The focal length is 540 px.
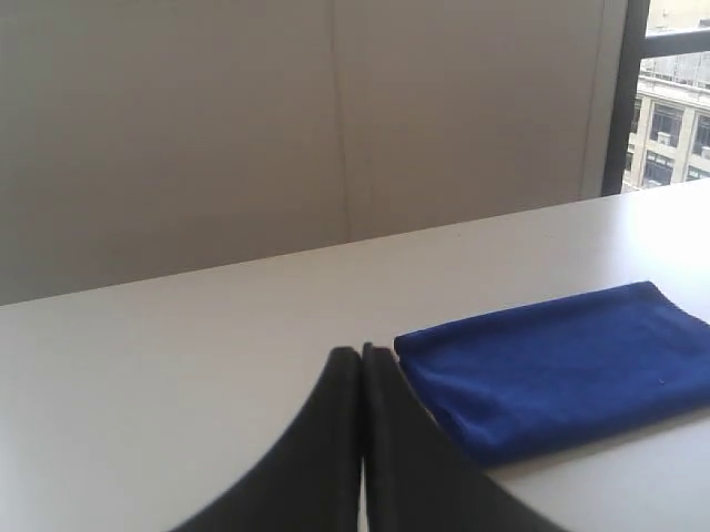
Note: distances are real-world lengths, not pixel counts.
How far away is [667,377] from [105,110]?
31.43 inches

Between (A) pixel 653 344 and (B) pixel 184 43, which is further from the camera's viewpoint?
(B) pixel 184 43

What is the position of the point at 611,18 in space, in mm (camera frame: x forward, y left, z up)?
(1046, -490, 424)

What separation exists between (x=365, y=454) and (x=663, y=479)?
0.40 metres

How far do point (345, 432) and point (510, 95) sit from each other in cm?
104.3

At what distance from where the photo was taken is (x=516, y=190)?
3.664 feet

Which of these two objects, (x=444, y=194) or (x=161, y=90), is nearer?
(x=161, y=90)

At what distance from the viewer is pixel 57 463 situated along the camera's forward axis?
17.91 inches

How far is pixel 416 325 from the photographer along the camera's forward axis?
599 millimetres

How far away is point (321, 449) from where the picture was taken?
77 mm

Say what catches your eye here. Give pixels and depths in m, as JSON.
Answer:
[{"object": "blue towel", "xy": [559, 366], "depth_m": 0.501}]

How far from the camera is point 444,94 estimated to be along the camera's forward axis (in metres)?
0.99

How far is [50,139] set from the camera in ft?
2.69

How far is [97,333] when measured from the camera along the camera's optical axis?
25.17 inches

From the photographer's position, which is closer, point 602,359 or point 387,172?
point 602,359

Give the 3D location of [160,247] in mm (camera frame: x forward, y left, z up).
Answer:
(914, 322, -10)

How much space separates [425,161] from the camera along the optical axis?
1022 mm

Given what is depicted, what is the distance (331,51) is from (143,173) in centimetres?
36.1
